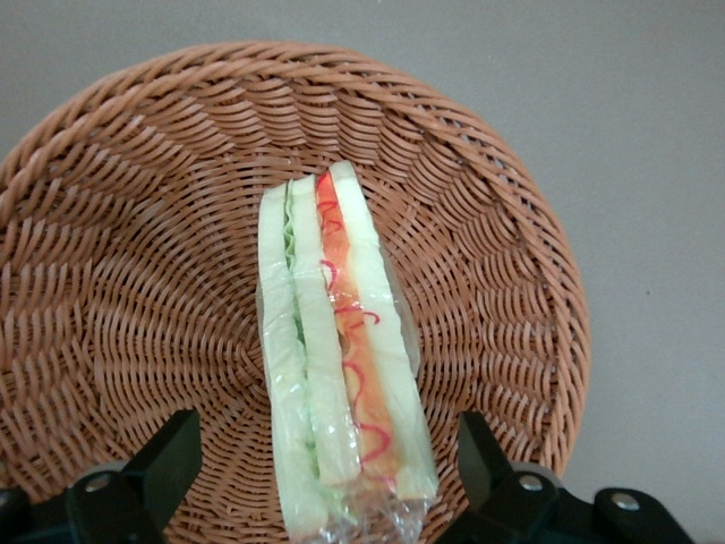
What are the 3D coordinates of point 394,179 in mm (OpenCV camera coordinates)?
(15, -51, 226)

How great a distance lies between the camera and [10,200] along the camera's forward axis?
183 millimetres

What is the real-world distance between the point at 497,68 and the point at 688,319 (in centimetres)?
19.0

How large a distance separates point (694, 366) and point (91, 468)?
360 millimetres

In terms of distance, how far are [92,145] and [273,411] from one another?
0.464ft

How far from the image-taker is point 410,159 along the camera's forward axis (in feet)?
0.69

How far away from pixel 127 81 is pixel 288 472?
16.3 cm

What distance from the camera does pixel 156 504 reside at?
117mm

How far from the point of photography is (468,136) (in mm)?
187

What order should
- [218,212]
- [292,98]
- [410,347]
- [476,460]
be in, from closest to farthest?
1. [476,460]
2. [410,347]
3. [292,98]
4. [218,212]

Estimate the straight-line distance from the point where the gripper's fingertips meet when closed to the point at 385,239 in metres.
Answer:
0.10

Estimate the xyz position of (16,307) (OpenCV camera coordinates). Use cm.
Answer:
(-16.6, 1.4, 20.7)

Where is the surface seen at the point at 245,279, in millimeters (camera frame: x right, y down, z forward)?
(-64, 1, 235)

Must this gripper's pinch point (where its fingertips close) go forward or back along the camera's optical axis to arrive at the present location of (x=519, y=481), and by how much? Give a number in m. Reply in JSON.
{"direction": "back", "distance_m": 0.059}

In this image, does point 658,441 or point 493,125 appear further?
point 658,441

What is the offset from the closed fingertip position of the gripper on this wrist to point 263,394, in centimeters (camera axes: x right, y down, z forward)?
(-4.5, 1.3, 8.1)

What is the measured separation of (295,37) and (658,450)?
0.33 m

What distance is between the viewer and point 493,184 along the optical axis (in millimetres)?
189

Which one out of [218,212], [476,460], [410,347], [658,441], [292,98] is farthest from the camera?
[658,441]

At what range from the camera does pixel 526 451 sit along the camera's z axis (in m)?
0.22

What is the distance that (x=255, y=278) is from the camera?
0.773ft

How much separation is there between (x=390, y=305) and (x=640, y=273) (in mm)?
186

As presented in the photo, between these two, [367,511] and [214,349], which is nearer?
[367,511]

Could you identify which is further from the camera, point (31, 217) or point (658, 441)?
point (658, 441)

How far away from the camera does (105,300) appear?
236 millimetres

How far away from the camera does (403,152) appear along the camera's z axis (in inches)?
8.16

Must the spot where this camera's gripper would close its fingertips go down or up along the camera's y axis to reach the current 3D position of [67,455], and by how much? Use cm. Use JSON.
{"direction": "down", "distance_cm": 4.1}
